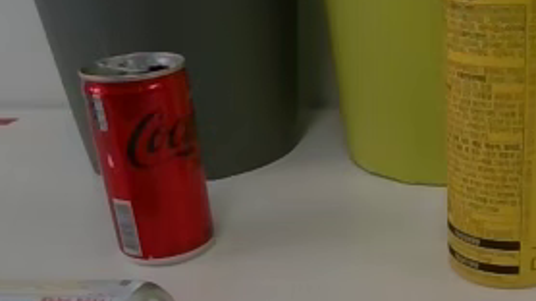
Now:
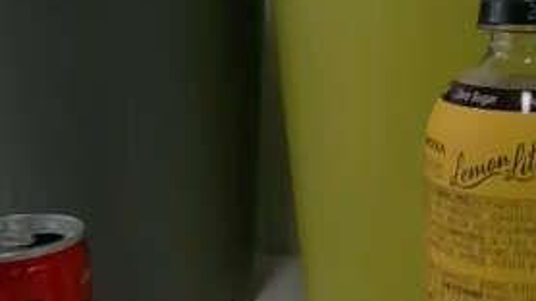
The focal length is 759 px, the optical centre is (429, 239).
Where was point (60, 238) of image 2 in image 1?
[167, 67]
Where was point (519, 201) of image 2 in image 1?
[509, 6]
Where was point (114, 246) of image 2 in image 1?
[192, 87]
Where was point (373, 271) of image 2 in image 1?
[400, 96]
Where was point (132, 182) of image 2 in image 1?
[202, 33]
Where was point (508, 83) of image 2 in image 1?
out of view
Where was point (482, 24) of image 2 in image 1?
out of view
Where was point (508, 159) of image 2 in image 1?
out of view
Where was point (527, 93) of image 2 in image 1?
out of view
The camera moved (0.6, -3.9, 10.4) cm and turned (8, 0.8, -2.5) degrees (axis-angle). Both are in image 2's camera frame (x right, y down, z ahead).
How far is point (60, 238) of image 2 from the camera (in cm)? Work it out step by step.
Same point in image 1: (167, 67)
Lens distortion: small
With the camera's turn undone = (167, 67) rotated by (-8, -0.8, 2.5) degrees = (166, 164)
Shift in x = 166 - 60 = 106 px
Pixels from centre = 166 - 429 = -263 px
Depth = (focal length × move right - pixels from centre × move ahead) / shift = (759 × 0.6 - (-263) × 10.4) / 106 = (455.4 - (-2735.2)) / 106 = 3190.6 / 106 = 30.1 cm
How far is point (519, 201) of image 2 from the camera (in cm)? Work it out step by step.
Same point in image 1: (509, 6)
Lens distortion: small
With the camera's turn undone = (509, 6) rotated by (-8, -0.8, 2.5) degrees = (503, 121)
Shift in y = 121 - 201 = -80 px
Pixels from centre = 121 - 239 = -118 px
Depth = (focal length × move down - pixels from centre × move ahead) / shift = (759 × (-3.9) - (-118) × 10.4) / (-80) = (-2960.1 - (-1227.2)) / (-80) = -1732.9 / (-80) = 21.7 cm
